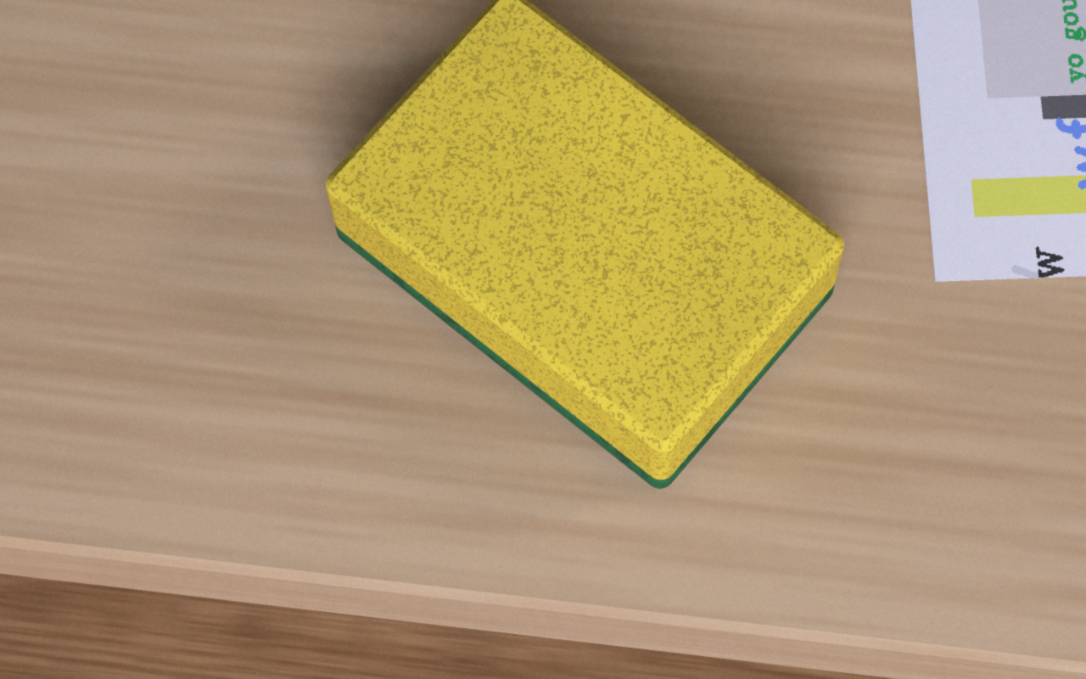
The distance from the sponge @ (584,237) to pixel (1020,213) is eleven centimetres.
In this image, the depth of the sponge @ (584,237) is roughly fifty-seven centimetres.
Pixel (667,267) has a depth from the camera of fifty-seven centimetres.
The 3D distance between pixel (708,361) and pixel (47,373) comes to fifteen centimetres.
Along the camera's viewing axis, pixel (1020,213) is sixty-one centimetres out.
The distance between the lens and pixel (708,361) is fifty-six centimetres.
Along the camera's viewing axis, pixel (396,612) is sixty centimetres out.
